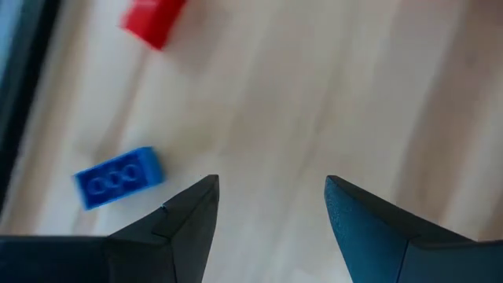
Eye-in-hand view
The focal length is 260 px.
Operator: A horizontal line sweeps down the photo from the top edge. Which of the red block at (x=153, y=18) or the blue block at (x=118, y=177) does it touch first?
Robot: The red block
Operator: To tow the blue block at (x=118, y=177) toward the nearer side edge of the picture, do you pull it right?
Robot: No
Operator: Dragging the blue block at (x=118, y=177) to the left in the image: away from the centre or toward the centre?
Robot: Away from the centre
